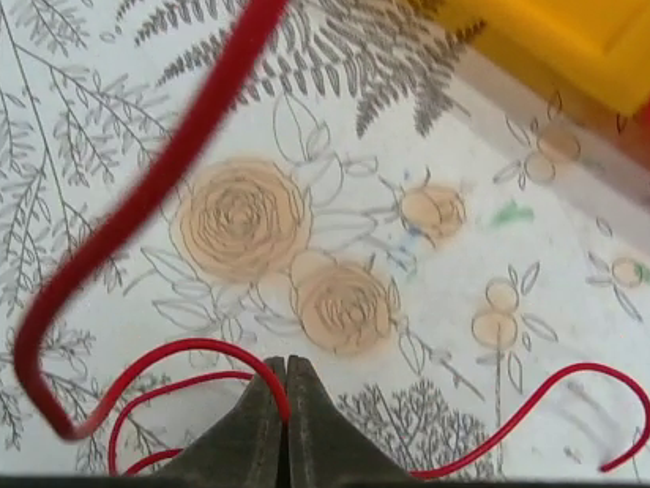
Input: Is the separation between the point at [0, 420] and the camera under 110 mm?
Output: no
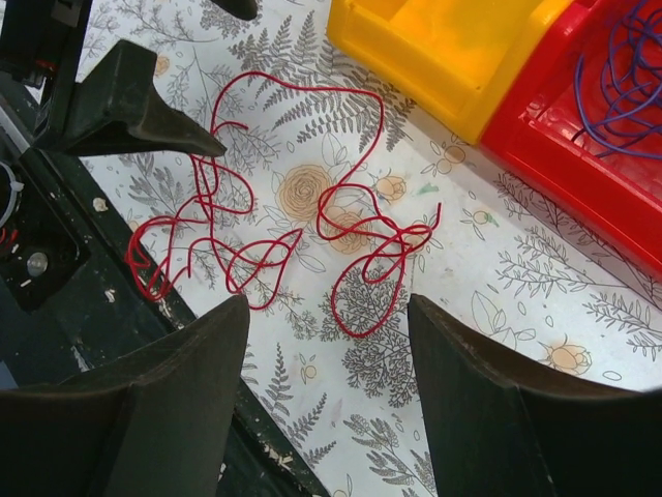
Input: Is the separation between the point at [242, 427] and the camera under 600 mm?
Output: yes
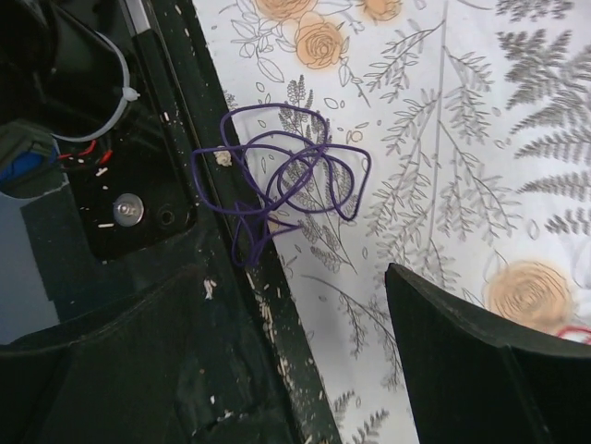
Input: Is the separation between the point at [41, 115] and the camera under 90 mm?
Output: no
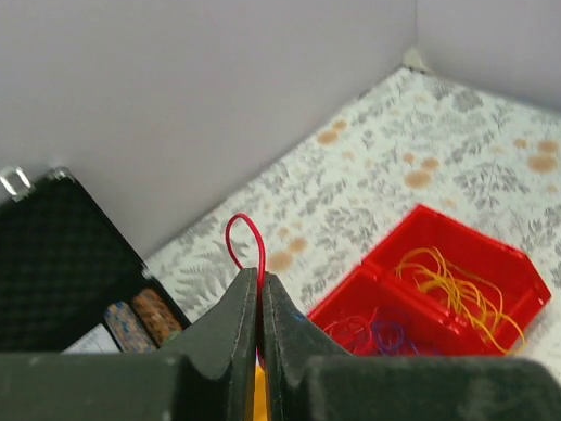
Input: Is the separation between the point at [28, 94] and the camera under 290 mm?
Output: no
